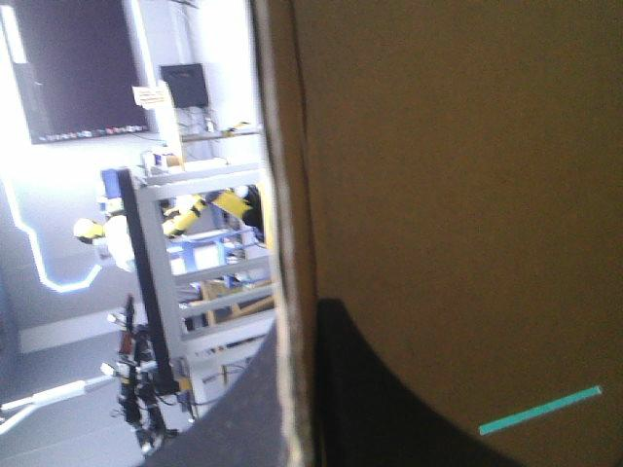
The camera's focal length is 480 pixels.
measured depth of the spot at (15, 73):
5.96 m
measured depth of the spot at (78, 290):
6.50 m
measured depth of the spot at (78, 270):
6.46 m
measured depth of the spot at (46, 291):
6.36 m
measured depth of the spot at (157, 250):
1.80 m
